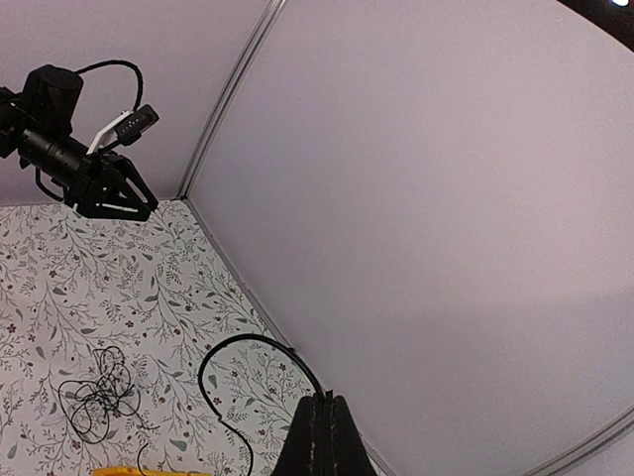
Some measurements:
What's the camera depth reading for the spot at (582, 71)? Roughly is fine. Don't use digits.
Answer:
three hundred ninety-one millimetres
How far does the spot at (381, 273) lie from the point of view of this shot? Roughly is fine. Don't use digits.
Answer:
six hundred fifty-seven millimetres
Hey, which is nearer the camera, the spot at (96, 258) or the spot at (71, 445)?
Answer:
the spot at (71, 445)
Guess how far the spot at (143, 266) is from the lens. Roughly is fine. Don't use digits.
Answer:
seven hundred thirty-three millimetres
How far does the spot at (391, 219) lie from the point of view of this shot? Roughly is fine. Don't use digits.
Answer:
six hundred thirty-six millimetres
What's the range from the camera to the spot at (361, 114)? Roughly is fine. Don't use digits.
Answer:
six hundred fifty-six millimetres
